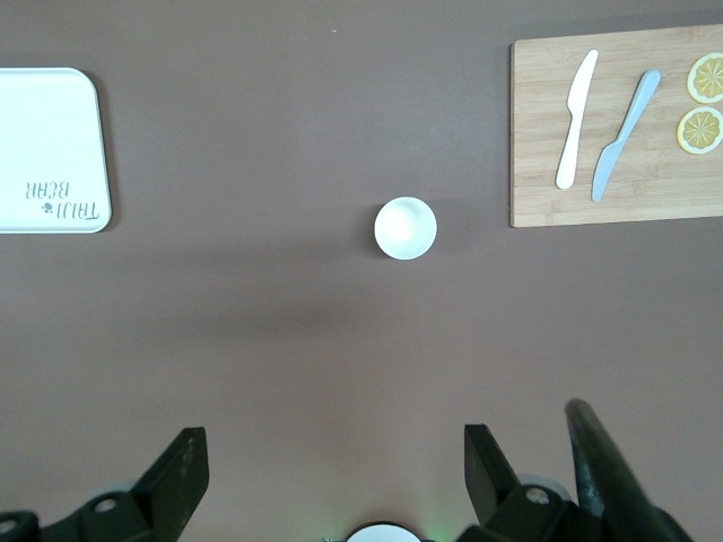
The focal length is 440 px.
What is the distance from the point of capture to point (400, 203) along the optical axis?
559mm

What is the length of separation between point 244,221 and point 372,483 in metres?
0.460

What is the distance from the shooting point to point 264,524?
726 millimetres

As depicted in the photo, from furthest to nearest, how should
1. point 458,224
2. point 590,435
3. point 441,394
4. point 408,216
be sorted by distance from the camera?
point 441,394
point 458,224
point 408,216
point 590,435

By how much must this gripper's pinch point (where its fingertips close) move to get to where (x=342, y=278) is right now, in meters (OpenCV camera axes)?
(-0.020, -0.052, 0.471)

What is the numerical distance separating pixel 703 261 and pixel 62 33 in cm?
93.3

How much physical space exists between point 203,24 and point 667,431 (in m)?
0.895

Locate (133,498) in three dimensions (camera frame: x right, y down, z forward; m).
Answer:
(-0.059, 0.058, 0.111)

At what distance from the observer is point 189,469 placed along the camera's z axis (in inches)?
5.27

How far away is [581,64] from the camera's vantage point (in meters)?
0.556

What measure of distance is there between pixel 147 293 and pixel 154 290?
1.1 centimetres

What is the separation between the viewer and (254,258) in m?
0.632

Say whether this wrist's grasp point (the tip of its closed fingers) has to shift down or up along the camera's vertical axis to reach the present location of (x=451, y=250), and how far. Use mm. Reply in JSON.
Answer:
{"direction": "up", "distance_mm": 92}

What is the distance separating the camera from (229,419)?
0.687m

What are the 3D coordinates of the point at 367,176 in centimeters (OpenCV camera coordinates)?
(0.5, -13.3, 60.5)

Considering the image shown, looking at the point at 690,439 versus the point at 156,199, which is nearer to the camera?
the point at 156,199

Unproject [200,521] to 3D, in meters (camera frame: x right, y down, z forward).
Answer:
(-0.275, 0.418, 0.729)

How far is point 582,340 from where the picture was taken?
0.643m

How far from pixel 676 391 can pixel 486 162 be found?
0.455 m

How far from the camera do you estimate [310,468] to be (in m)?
0.701

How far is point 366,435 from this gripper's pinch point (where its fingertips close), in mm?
558

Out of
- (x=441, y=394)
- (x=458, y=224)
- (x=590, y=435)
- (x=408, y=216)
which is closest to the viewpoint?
(x=590, y=435)

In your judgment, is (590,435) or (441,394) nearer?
(590,435)

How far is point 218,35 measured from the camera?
1.876 ft

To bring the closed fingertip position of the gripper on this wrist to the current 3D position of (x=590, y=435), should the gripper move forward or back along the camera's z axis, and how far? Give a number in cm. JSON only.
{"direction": "back", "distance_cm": 4.3}

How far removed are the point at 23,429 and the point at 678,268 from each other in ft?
3.403

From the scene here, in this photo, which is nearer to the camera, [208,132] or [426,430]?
[208,132]
